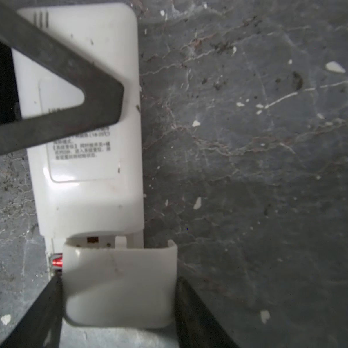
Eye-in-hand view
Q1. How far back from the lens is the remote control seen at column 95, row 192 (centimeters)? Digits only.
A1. 8.3

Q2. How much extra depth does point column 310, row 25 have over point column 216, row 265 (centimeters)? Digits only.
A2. 2.0

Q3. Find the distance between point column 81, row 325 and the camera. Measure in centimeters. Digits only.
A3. 7.9

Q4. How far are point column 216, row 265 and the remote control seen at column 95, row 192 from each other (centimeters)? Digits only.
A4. 7.9

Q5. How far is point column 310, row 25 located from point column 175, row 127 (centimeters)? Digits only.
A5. 9.3

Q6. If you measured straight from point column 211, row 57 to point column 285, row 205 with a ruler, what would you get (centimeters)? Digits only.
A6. 9.2

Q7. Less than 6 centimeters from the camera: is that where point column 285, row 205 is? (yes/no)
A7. no

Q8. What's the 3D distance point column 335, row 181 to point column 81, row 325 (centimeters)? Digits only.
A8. 14.4

